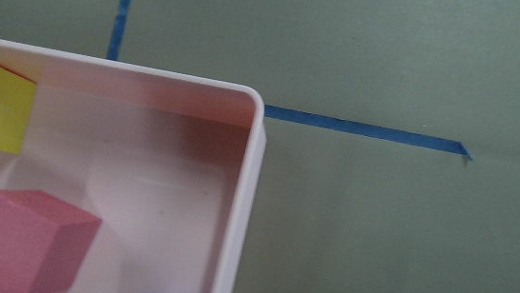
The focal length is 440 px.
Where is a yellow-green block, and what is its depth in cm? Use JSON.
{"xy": [14, 90], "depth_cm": 35.9}
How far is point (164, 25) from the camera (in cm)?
38.5
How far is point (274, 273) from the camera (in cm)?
36.5
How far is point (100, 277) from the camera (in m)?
0.369
